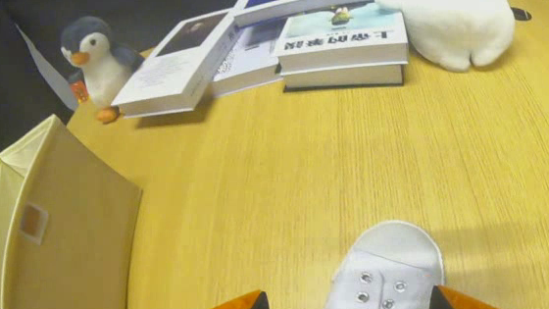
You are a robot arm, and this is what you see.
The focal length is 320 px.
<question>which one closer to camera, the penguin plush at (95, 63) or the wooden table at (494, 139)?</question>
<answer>wooden table</answer>
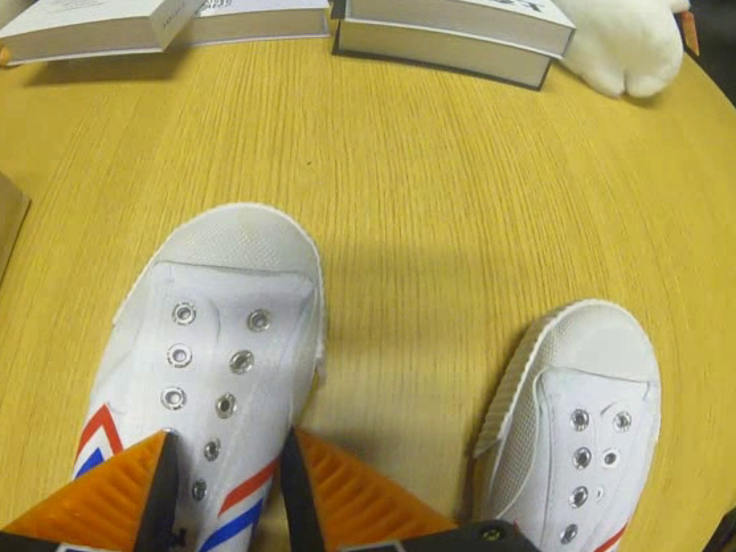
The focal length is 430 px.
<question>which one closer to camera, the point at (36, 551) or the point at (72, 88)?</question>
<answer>point at (36, 551)</answer>
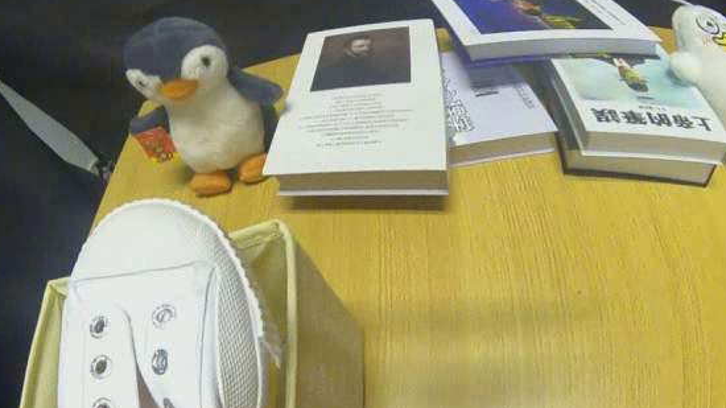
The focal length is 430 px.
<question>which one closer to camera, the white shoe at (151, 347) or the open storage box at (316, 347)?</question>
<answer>white shoe</answer>
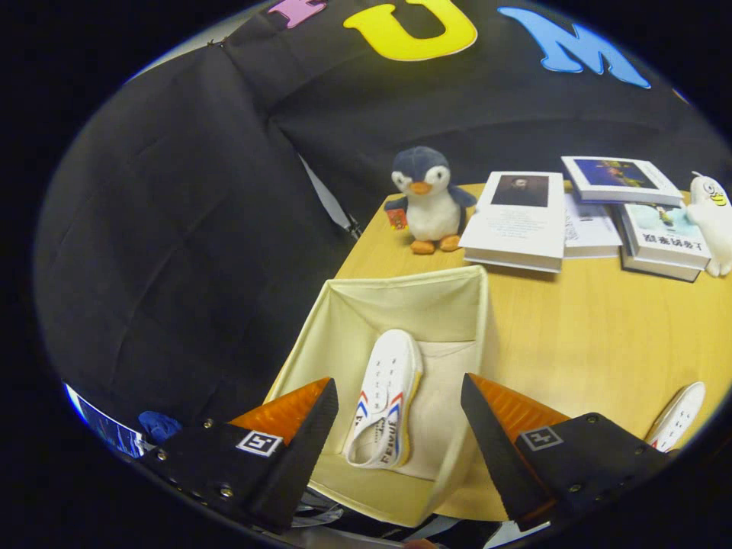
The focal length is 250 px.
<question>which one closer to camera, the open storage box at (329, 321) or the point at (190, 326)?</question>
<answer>open storage box at (329, 321)</answer>
